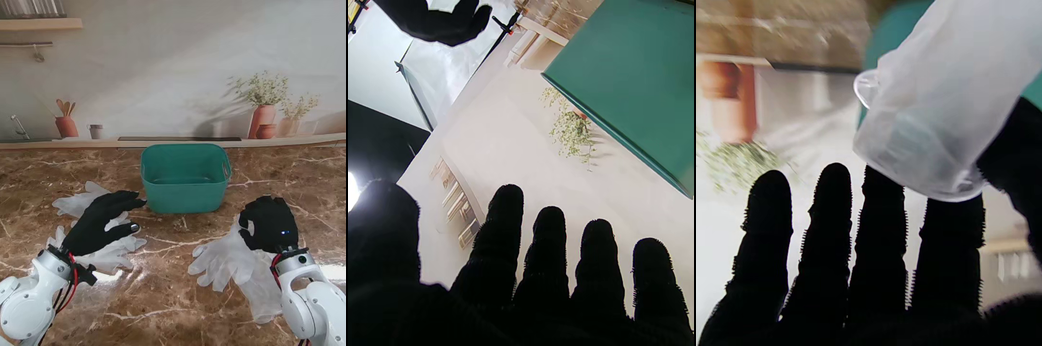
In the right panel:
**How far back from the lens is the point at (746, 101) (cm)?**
53.6cm

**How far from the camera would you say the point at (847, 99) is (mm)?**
591mm

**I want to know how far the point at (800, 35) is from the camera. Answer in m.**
0.338m

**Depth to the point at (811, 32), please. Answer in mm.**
325mm

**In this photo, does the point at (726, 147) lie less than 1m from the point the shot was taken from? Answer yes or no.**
yes

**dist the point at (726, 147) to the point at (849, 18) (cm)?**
39.7cm

